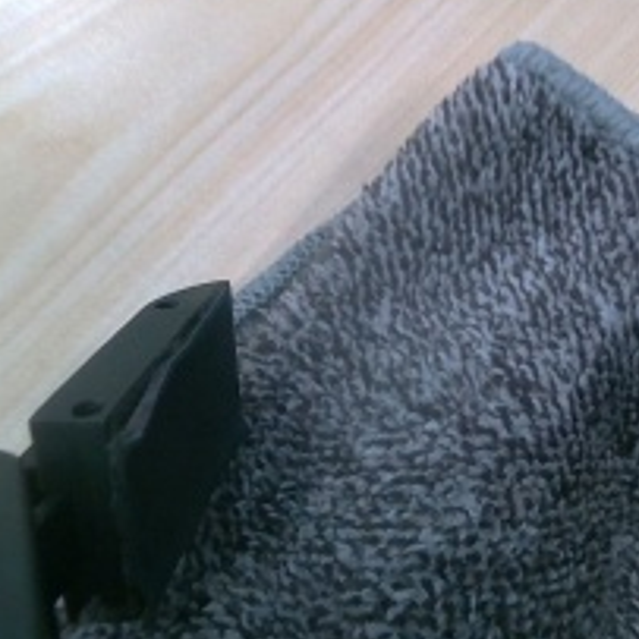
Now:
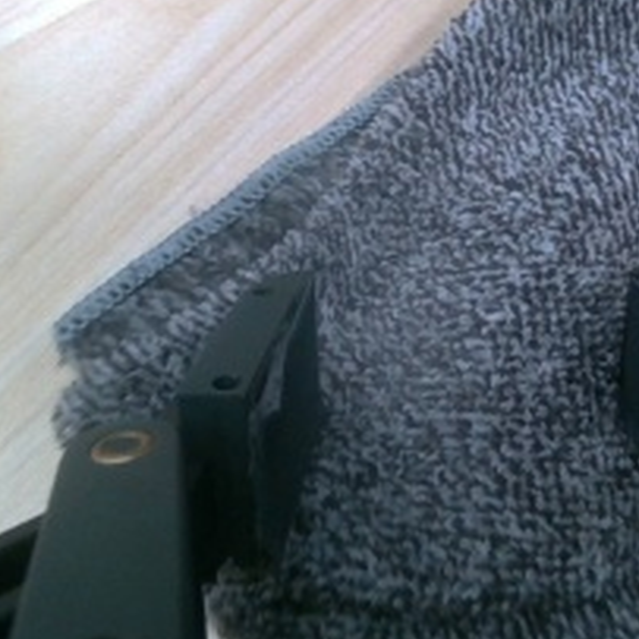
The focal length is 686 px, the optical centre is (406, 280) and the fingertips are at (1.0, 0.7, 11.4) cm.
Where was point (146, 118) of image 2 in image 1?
[20, 281]
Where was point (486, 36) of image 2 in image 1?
[402, 212]
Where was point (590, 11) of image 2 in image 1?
[524, 178]
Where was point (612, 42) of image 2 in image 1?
[550, 214]
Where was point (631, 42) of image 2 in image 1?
[571, 216]
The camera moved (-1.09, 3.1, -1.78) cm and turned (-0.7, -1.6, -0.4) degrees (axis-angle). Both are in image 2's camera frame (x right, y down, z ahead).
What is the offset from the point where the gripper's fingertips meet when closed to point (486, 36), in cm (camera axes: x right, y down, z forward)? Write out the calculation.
Same point in image 1: (402, 212)
Lens distortion: small
With the camera's turn undone = (402, 212) rotated by (0.7, 1.6, 0.4) degrees = (422, 204)
Disparity in y = 204 − 36 = 168 px
Pixels from centre = 204 − 280 = -76 px
Depth = (focal length × move down − pixels from centre × move ahead) / disparity = (686 × 3.1 − (-76) × (-1.78)) / 168 = (2126.6 − 135.28) / 168 = 1991.32 / 168 = 11.9 cm
Right of the camera = (x − centre x) × depth / focal length = (486 − 406) × 11.9 / 686 = 1.4 cm
Down from the camera = (y − centre y) × depth / focal length = (36 − 280) × 11.9 / 686 = -4.2 cm
From the fingertips = (right, down, depth) − fingertips = (1.4, -4.2, 11.9) − (1.0, 0.7, 11.4) = (0.4, -4.9, 0.5) cm
Would the fingertips close on that exact spot? no
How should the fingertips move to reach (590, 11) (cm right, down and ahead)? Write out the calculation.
Same point in image 1: (524, 178)
Lens distortion: small
With the camera's turn undone = (524, 178) rotated by (0.7, 1.6, 0.4) degrees = (545, 170)
Disparity in y = 170 − 11 = 159 px
Pixels from centre = 170 − 280 = -110 px
Depth = (focal length × move down − pixels from centre × move ahead) / disparity = (686 × 3.1 − (-110) × (-1.78)) / 159 = (2126.6 − 195.8) / 159 = 1930.8 / 159 = 12.1 cm
Right of the camera = (x − centre x) × depth / focal length = (590 − 406) × 12.1 / 686 = 3.2 cm
Down from the camera = (y − centre y) × depth / focal length = (11 − 280) × 12.1 / 686 = -4.7 cm
From the fingertips = (right, down, depth) − fingertips = (3.2, -4.7, 12.1) − (1.0, 0.7, 11.4) = (2.2, -5.4, 0.7) cm
Would the fingertips close on that exact spot? no
